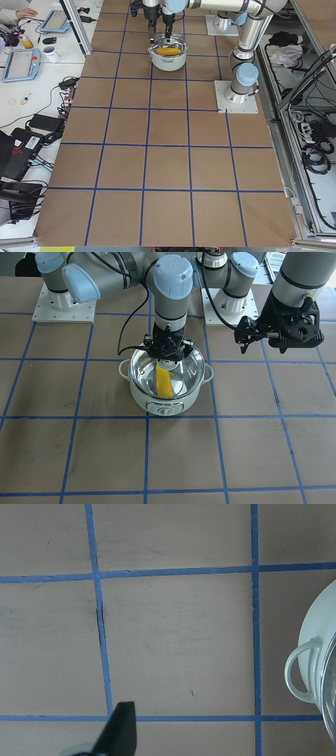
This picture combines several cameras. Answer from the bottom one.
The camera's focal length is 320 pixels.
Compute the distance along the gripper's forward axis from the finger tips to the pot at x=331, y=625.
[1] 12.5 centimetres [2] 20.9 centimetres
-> 2
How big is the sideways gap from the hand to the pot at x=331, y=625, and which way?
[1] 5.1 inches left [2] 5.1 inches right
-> 2
